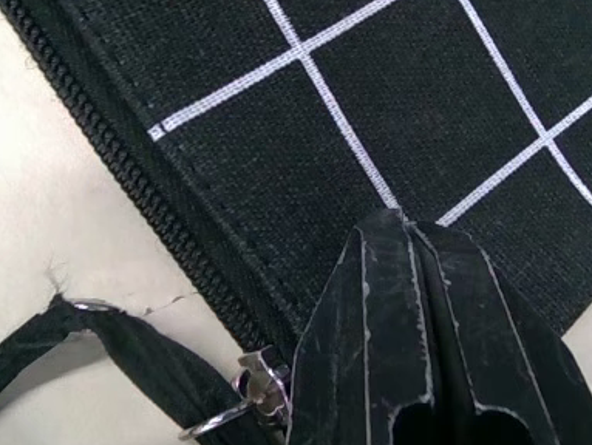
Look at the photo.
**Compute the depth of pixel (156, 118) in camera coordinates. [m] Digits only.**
0.096

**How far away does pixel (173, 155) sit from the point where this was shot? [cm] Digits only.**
9.7

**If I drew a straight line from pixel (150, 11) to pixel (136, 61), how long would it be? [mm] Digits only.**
9

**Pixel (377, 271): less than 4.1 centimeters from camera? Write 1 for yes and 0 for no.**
0

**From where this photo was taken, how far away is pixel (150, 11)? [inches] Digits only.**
3.8

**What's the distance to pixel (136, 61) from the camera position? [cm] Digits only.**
9.6

